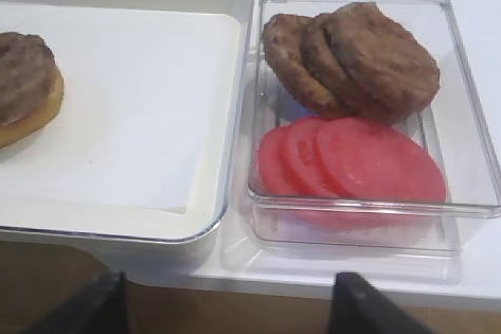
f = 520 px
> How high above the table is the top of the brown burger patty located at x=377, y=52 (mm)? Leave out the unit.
64
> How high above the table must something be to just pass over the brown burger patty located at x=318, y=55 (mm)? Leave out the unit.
56
